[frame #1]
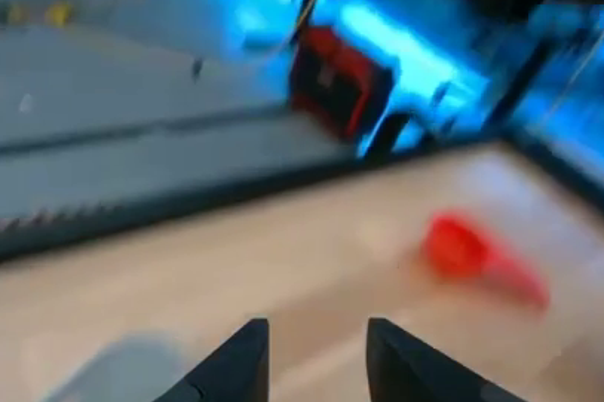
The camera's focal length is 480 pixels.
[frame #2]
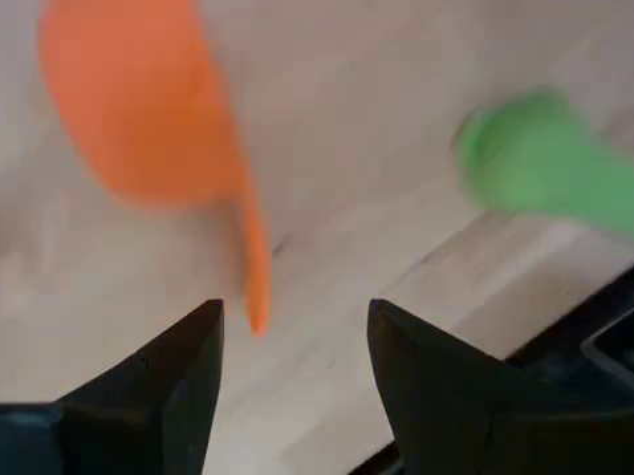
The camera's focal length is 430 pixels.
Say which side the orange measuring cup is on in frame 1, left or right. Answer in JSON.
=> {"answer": "right"}
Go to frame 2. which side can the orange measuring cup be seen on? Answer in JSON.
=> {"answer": "left"}
